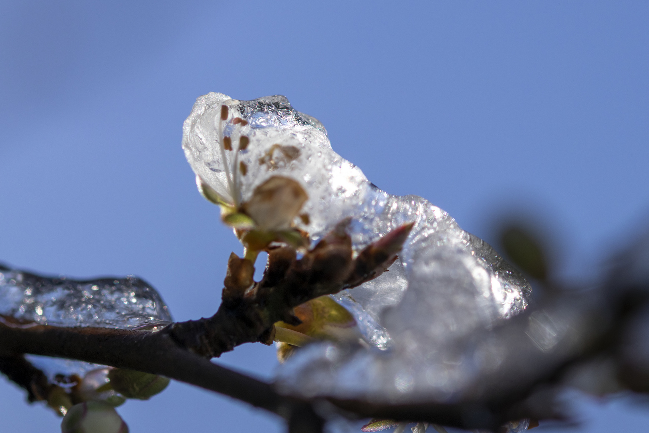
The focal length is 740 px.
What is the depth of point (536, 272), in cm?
4.6
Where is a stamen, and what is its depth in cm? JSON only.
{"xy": [222, 154], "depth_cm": 8.0}
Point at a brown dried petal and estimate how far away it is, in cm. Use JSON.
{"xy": [275, 203], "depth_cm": 7.1}
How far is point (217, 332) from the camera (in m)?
0.072
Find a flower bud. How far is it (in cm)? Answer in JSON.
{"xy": [323, 320], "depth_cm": 7.9}
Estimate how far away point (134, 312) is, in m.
0.084
